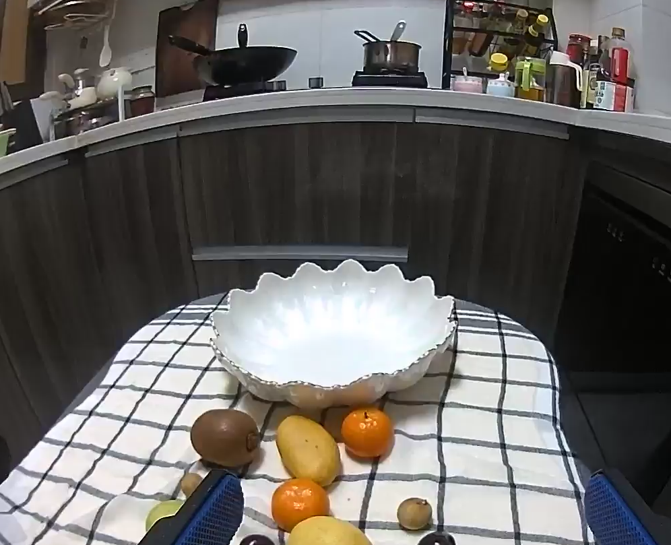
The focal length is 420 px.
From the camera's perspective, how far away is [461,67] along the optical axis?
1237 millimetres

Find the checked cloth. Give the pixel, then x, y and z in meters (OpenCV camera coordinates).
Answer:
(475,446), at (0.129, 0.162, 0.348)

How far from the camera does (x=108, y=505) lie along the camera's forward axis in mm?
289

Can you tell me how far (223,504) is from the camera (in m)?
0.09

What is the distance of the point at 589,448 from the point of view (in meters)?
0.67

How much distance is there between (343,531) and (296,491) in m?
0.06

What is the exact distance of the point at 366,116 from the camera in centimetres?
91.3

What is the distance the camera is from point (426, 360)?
0.39 m

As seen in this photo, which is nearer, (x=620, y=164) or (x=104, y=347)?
(x=620, y=164)

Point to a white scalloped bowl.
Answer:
[333, 329]

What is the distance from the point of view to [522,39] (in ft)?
3.54

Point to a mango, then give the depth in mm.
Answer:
[308,450], 325 mm

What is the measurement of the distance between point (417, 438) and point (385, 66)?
1.04 metres

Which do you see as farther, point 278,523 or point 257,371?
point 257,371

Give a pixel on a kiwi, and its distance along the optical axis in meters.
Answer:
(226, 436), 0.332 meters

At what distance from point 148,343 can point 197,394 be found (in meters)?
0.17

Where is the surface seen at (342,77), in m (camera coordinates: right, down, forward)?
(-0.003, -0.719, 1.415)

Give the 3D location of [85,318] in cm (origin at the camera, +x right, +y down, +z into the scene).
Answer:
(-81.1, 10.2, 115.8)

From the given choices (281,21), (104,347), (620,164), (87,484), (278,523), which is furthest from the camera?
(281,21)

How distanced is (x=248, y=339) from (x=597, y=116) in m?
0.76

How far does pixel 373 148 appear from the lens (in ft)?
3.08
